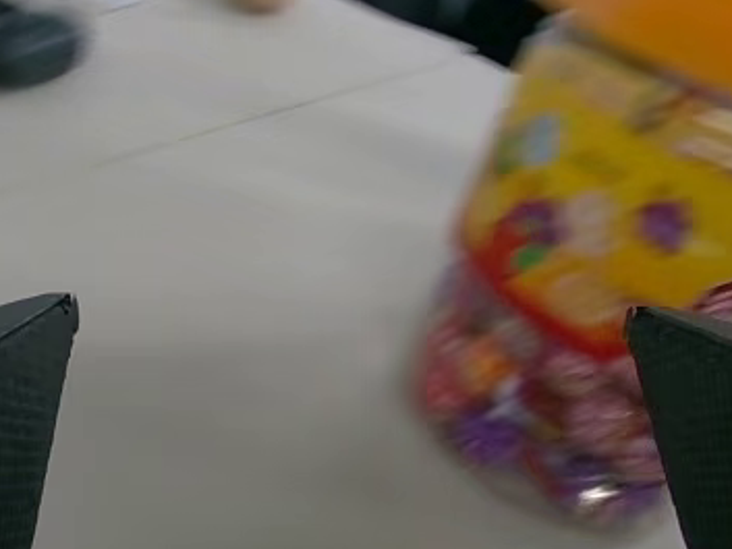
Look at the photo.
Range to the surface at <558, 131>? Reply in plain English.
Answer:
The camera is separated from the surface at <558, 131> by 9.8 inches.
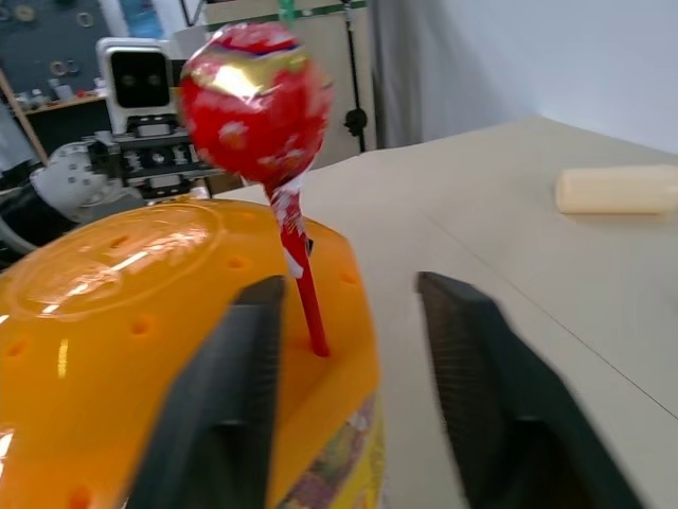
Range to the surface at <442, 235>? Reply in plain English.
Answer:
The camera is separated from the surface at <442, 235> by 19.6 inches.
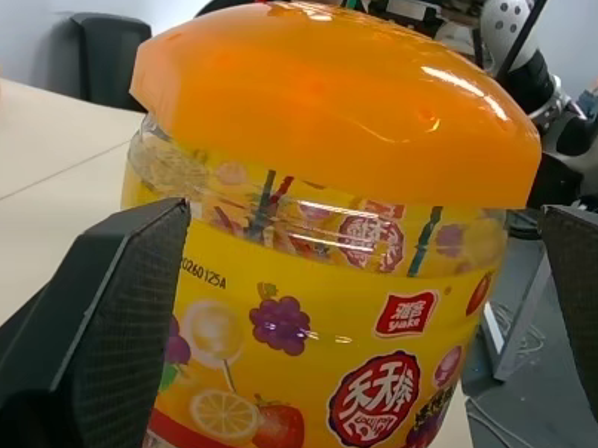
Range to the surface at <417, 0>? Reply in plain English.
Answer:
The camera is separated from the surface at <417, 0> by 12.0 inches.
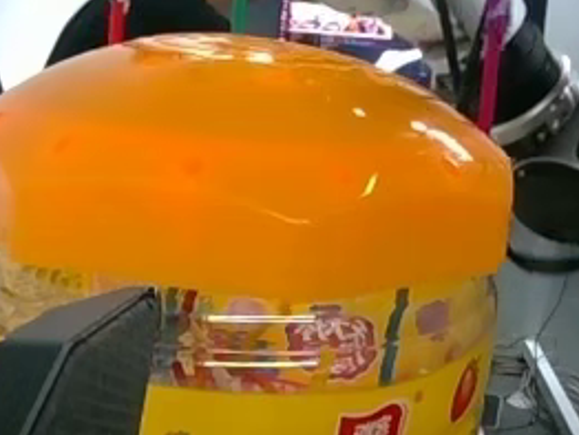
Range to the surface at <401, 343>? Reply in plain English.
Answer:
The camera is separated from the surface at <401, 343> by 6.9 inches.
